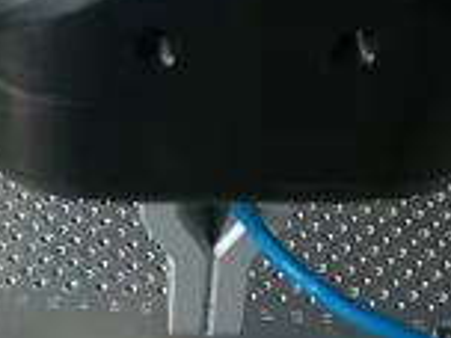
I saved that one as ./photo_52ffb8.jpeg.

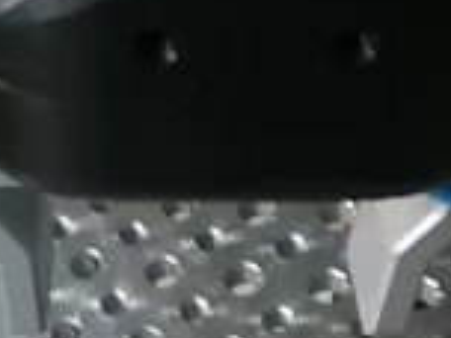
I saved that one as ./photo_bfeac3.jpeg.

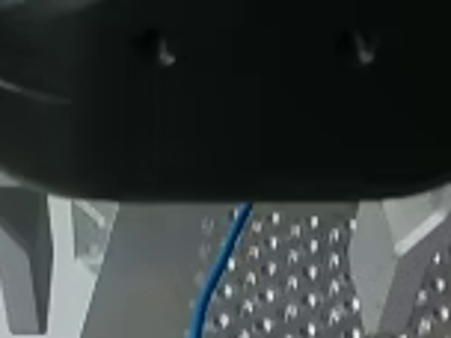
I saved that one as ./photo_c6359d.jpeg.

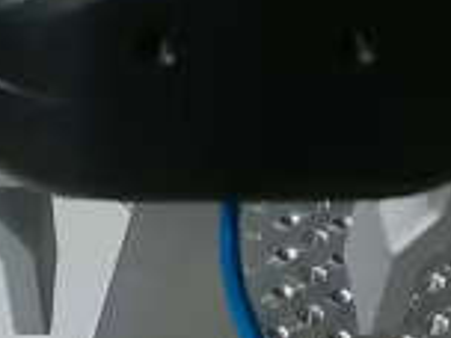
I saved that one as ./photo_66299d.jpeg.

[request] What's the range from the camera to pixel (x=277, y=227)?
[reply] 13.6 inches
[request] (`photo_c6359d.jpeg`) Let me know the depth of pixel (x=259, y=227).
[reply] 18.6 inches
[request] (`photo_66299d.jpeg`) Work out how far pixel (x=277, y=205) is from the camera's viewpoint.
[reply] 13.9 inches
